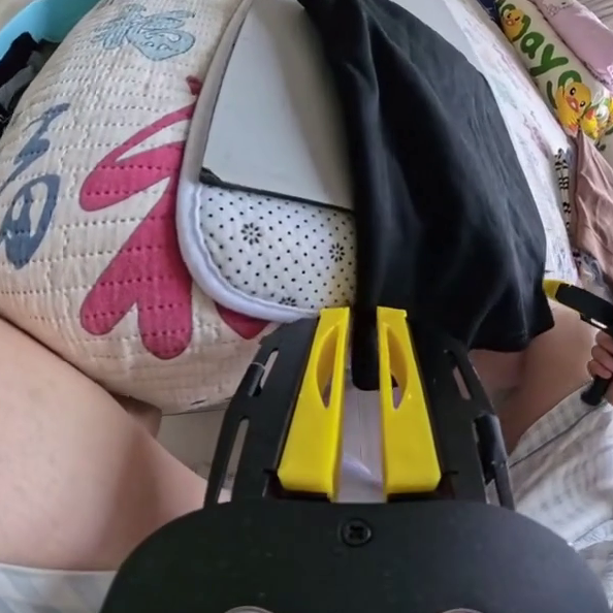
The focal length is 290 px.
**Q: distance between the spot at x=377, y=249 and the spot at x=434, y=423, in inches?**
4.8 in

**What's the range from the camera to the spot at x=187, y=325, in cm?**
15.9 cm

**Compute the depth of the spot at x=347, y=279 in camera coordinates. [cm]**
18.9 cm

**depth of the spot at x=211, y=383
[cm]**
20.0 cm

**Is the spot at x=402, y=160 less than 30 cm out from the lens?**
yep

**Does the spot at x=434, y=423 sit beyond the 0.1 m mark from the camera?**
nope

